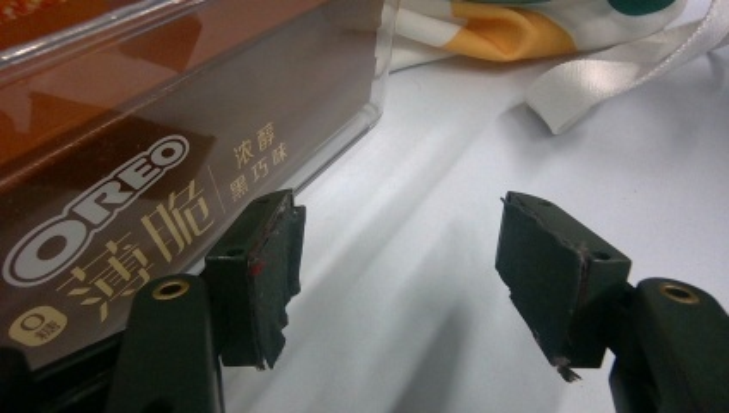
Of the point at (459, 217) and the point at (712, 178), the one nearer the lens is the point at (459, 217).
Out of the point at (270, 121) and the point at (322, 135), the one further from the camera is the point at (322, 135).
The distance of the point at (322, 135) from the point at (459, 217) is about 0.060 m.
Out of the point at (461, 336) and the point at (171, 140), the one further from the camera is the point at (461, 336).
